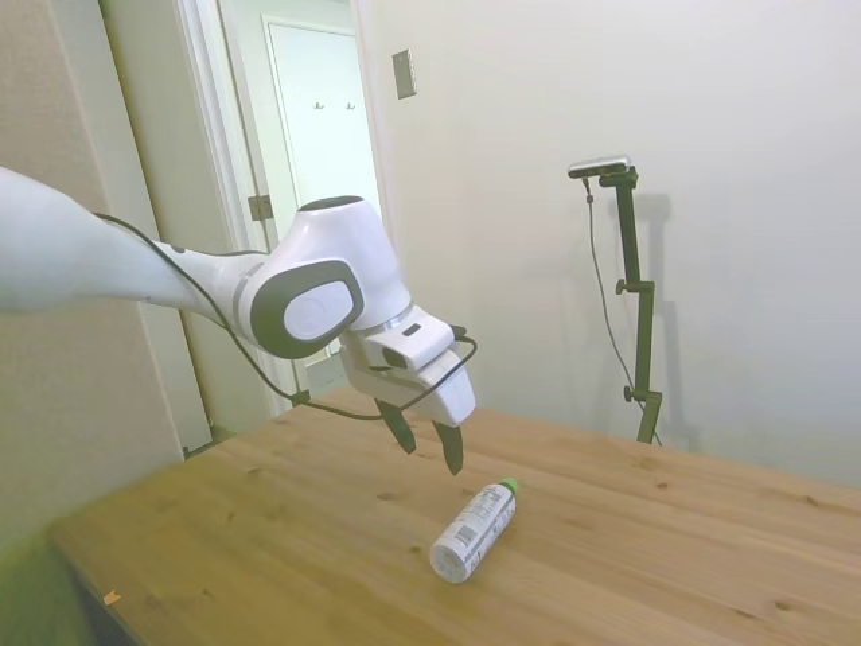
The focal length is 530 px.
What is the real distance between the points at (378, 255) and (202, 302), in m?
0.192
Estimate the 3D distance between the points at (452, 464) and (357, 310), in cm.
23.8
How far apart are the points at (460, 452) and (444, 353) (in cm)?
15.1
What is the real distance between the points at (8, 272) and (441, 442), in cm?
43.3
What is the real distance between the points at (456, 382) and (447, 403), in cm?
2.4
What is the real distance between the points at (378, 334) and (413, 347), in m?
0.045
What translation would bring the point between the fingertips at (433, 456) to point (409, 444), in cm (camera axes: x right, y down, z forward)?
-3.2, -1.0, 2.4
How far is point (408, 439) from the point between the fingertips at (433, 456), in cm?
4.4
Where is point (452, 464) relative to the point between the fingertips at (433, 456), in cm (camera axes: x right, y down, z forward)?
2.2, -0.2, -4.7
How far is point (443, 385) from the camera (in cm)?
54.4
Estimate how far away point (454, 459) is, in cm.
63.4
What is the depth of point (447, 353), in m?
0.559
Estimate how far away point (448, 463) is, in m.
0.636
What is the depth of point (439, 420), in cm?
59.7
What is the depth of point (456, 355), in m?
0.560
